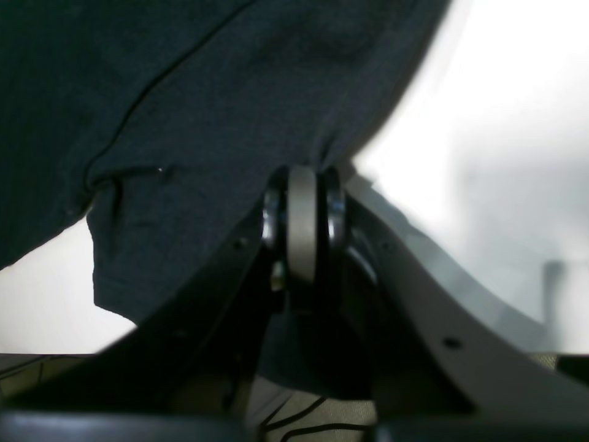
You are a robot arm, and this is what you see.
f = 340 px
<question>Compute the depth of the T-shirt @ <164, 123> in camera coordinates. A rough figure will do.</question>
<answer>17 centimeters</answer>
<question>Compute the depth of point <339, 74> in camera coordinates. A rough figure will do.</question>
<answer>12 centimeters</answer>
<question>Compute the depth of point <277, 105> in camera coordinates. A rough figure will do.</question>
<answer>13 centimeters</answer>
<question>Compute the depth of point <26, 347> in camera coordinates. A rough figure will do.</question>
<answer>32 centimeters</answer>
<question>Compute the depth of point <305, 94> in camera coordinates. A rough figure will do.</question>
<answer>13 centimeters</answer>
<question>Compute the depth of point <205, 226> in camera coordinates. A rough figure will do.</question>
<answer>16 centimeters</answer>
